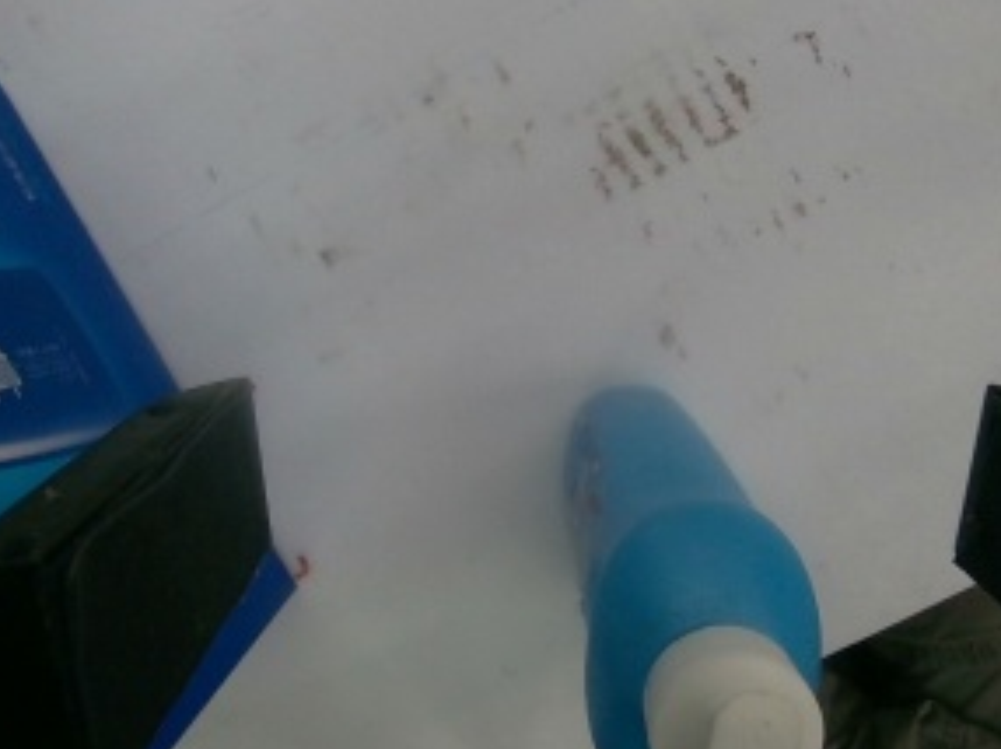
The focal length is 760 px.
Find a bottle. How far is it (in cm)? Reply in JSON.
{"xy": [698, 596], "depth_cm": 15.7}
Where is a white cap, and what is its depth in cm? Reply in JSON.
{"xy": [736, 726], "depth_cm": 13.4}
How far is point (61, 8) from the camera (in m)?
0.304
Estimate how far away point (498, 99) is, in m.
0.308
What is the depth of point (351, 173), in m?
0.312
